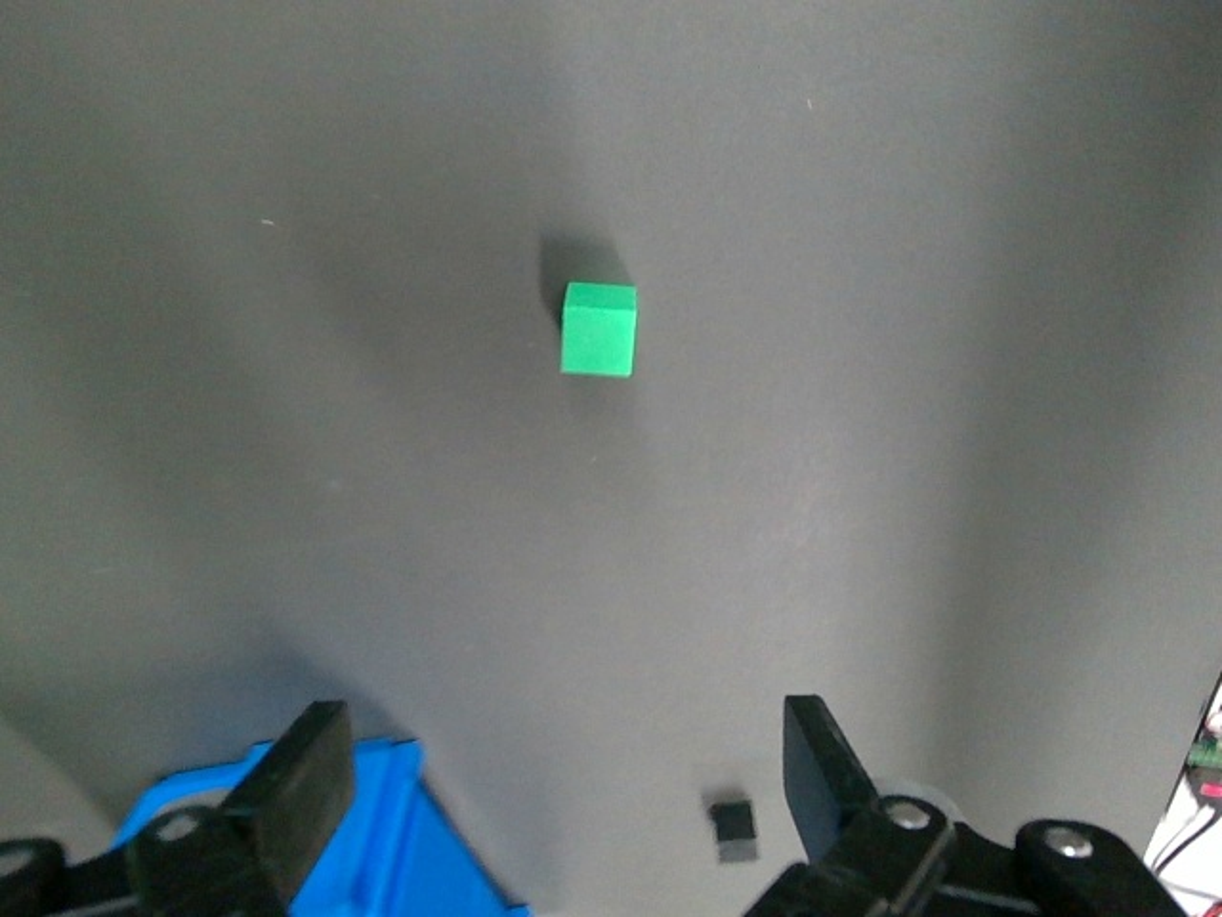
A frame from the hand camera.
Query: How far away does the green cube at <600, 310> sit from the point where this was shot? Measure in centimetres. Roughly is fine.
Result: Approx. 36 centimetres
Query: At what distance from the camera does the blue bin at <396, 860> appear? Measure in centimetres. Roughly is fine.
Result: Approx. 50 centimetres
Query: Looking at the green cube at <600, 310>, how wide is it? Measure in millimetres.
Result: Approx. 36 millimetres
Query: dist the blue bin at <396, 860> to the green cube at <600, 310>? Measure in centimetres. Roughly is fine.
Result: Approx. 40 centimetres
